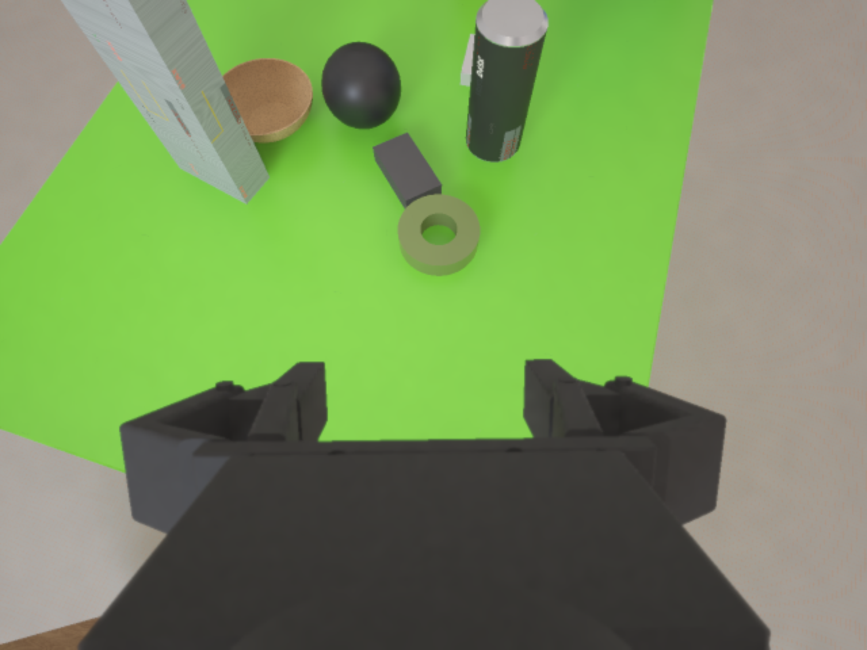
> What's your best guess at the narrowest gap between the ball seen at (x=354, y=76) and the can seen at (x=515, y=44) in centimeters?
approximately 6.5 centimeters
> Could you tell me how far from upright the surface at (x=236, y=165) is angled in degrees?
approximately 0°
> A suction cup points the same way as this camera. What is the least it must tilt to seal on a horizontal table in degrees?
approximately 21°
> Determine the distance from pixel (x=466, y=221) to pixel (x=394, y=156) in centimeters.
approximately 9.5 centimeters
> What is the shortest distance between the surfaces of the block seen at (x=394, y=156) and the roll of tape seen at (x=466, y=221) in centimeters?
approximately 0.4 centimeters
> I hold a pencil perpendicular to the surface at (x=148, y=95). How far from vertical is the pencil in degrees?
approximately 90°
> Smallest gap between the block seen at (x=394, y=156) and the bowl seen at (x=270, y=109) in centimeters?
approximately 6.7 centimeters
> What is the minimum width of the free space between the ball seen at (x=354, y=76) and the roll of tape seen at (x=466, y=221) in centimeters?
approximately 8.7 centimeters
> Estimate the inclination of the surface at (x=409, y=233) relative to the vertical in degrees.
approximately 90°
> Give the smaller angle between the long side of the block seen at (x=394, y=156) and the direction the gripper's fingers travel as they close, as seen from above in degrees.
approximately 63°
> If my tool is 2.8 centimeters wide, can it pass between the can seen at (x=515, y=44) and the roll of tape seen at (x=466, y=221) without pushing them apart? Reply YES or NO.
YES
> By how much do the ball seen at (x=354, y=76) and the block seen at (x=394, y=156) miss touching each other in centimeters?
approximately 1.8 centimeters
